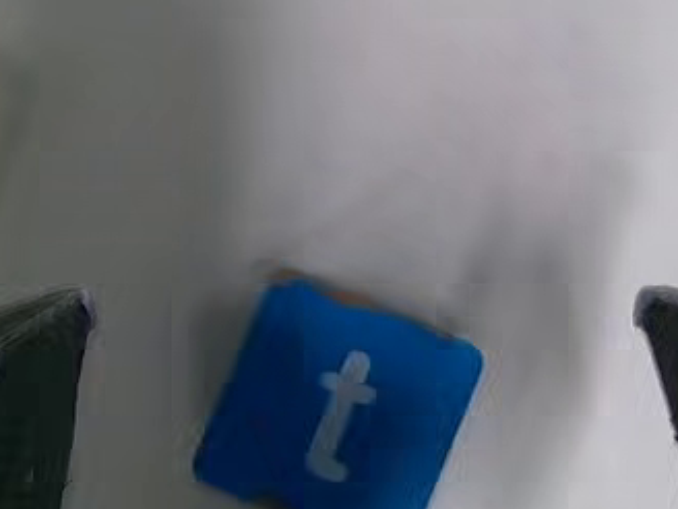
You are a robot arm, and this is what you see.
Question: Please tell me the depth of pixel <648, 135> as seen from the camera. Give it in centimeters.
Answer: 14.1

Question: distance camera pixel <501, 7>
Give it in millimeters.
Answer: 143

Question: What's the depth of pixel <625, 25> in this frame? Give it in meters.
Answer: 0.145

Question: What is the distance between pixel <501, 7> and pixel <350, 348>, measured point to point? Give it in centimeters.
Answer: 6.8

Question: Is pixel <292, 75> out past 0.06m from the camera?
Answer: Yes

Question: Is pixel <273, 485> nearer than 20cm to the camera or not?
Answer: Yes

